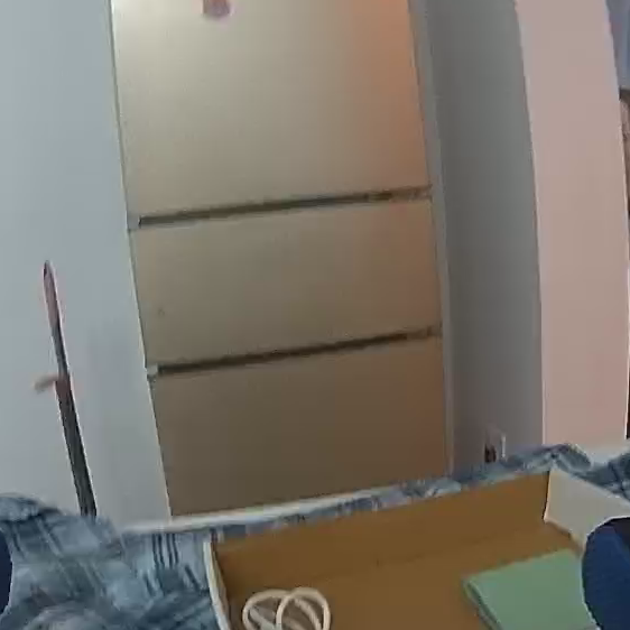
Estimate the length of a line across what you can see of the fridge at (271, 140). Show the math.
Physical size ≈ 51.2 cm
Edge pixels: (123, 158), (421, 122)
Size in the image = √((421 - 123)² + (158 - 122)²) = 300 px
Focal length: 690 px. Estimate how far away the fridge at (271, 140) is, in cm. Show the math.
Depth = focal length × physical size / size in the image = 690 × 51.2 / 300 = 117.8 cm
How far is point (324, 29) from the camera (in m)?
1.10
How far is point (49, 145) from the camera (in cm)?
151.3
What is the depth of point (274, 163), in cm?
111.9
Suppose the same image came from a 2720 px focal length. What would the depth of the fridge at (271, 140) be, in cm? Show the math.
Depth = focal length × physical size / size in the image = 2720 × 51.2 / 300 = 464.2 cm
